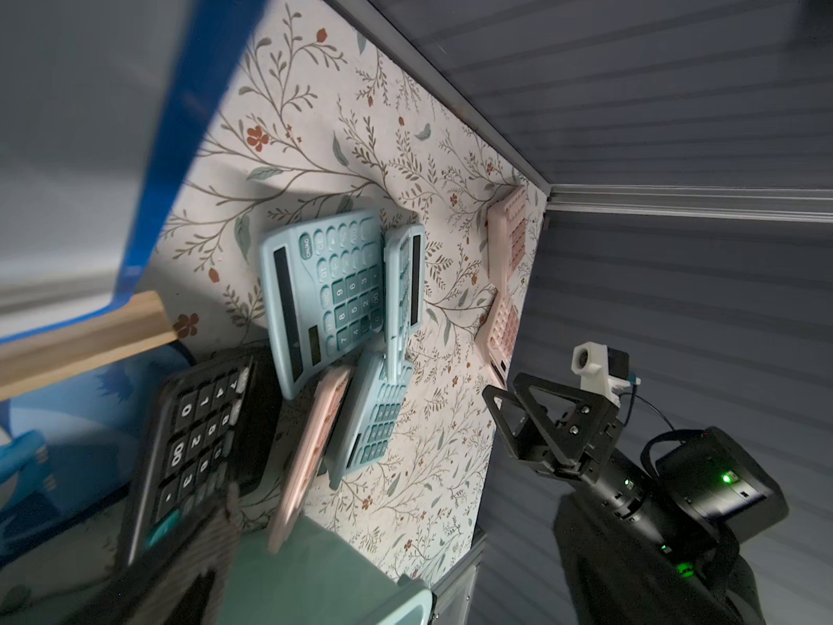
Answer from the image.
| the black calculator seen at (206, 439) L/R of the jaws | Left. |
| sideways offset of the teal calculator seen at (373, 424) from fingertips | Left 19 mm. |
| fingertip approach distance the teal calculator seen at (373, 424) | 216 mm. |
| the light blue calculator seen at (321, 257) L/R of the jaws | Left. |
